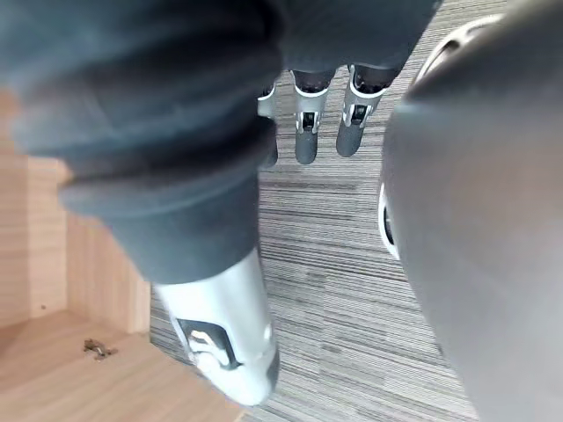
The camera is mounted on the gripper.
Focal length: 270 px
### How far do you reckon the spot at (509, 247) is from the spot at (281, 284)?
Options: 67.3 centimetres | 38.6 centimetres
67.3 centimetres

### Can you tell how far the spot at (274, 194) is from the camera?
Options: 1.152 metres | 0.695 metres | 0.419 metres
0.695 metres

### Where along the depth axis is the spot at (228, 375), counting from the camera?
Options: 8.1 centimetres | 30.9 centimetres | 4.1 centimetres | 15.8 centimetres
8.1 centimetres

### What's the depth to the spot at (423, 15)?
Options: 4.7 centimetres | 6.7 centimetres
6.7 centimetres

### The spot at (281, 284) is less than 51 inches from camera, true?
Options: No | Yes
Yes

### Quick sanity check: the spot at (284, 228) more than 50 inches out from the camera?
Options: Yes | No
No

